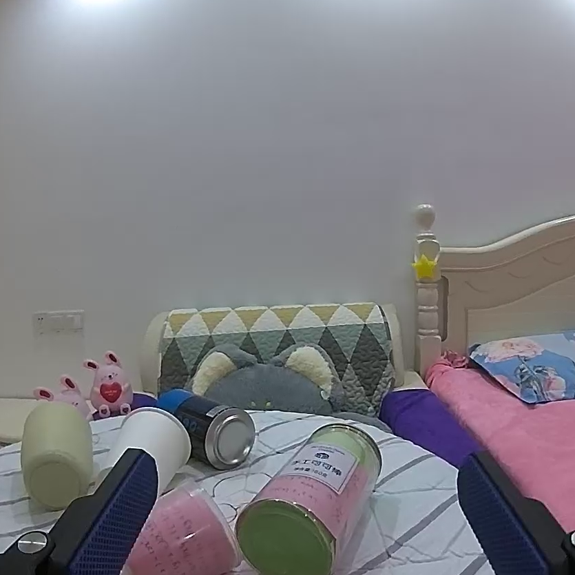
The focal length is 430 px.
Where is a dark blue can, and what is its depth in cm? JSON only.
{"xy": [213, 425], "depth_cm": 40.3}
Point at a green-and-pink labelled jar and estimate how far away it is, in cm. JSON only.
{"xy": [313, 501], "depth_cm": 23.8}
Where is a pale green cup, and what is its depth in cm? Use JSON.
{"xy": [56, 453], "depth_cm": 31.6}
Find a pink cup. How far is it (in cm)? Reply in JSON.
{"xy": [182, 546], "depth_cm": 22.1}
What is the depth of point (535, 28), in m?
1.11
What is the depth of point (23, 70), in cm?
122.0
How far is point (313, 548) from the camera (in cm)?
22.7
